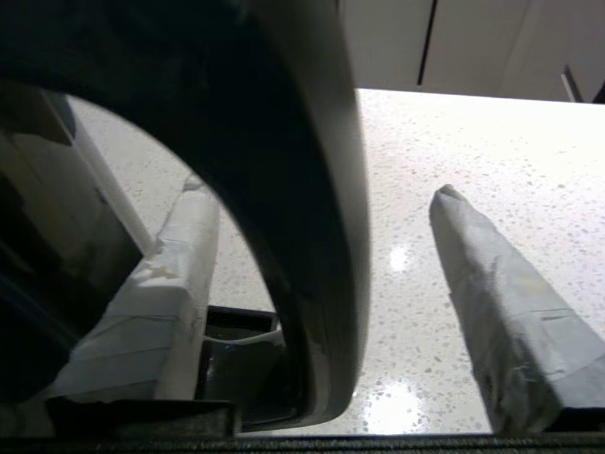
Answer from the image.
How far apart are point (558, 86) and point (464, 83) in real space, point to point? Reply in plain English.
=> Somewhere around 0.33 metres.
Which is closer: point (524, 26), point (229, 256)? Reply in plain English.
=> Point (229, 256) is closer.
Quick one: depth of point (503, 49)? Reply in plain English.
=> It's 1.45 metres away.
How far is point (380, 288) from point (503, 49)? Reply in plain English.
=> About 1.50 metres apart.
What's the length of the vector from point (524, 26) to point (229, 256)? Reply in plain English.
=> Somewhere around 1.57 metres.
